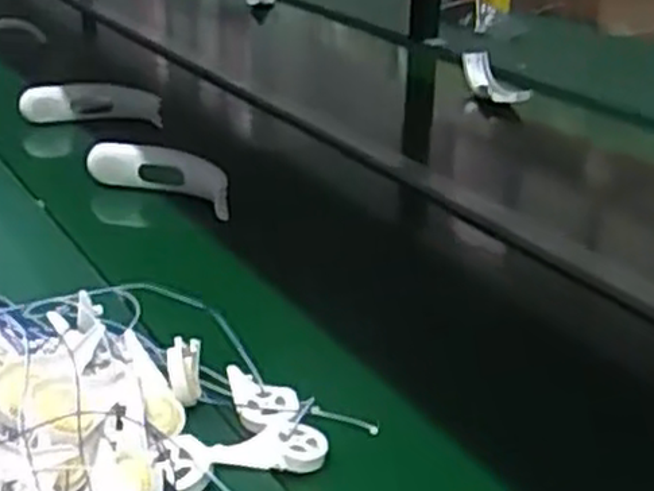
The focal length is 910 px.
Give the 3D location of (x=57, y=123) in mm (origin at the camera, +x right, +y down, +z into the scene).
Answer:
(-385, -174, 1284)

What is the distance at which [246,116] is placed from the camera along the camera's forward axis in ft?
5.21

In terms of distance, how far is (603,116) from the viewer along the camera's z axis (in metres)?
1.41

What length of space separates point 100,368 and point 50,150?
740 mm

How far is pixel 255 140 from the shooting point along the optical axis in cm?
162.2

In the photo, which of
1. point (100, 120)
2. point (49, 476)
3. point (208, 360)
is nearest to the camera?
point (49, 476)

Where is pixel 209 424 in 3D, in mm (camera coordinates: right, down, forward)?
(-84, 128, 660)

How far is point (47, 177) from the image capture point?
4.173 ft

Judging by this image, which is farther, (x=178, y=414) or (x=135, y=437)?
(x=178, y=414)

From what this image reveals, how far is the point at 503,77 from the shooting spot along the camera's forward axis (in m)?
1.54

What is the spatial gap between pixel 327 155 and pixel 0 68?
61.9cm

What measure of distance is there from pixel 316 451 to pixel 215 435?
72mm

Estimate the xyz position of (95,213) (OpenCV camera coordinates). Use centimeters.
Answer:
(-28.8, -4.0, 112.5)

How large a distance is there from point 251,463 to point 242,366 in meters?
0.13

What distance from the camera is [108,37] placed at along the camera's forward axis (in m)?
1.86

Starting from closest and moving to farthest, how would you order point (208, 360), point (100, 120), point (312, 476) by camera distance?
point (312, 476) < point (208, 360) < point (100, 120)

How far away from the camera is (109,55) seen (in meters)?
1.84

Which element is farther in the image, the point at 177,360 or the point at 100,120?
the point at 100,120

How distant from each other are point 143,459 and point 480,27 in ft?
4.52

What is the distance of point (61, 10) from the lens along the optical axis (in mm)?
1929

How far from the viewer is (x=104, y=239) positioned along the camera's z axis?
1095mm

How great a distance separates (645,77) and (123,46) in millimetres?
1013

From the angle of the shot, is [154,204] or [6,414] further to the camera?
[154,204]
